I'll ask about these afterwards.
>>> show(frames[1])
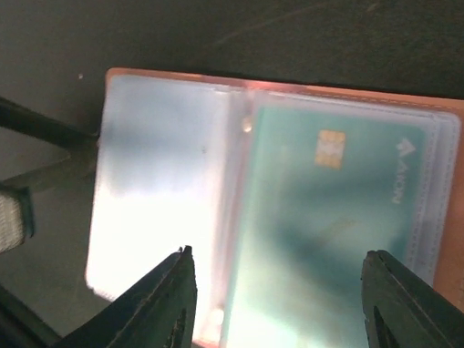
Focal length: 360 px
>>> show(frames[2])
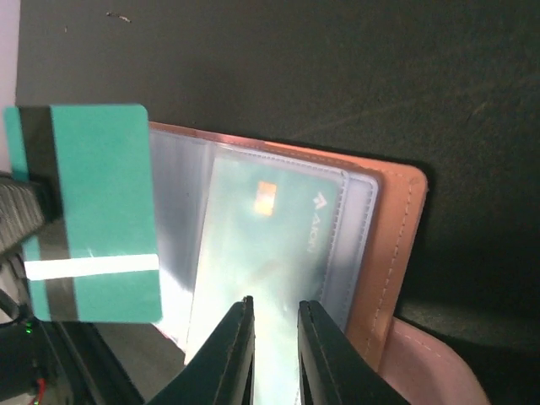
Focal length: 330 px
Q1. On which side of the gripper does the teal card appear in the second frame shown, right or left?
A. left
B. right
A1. A

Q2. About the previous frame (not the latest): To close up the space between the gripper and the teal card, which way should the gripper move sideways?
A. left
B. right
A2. B

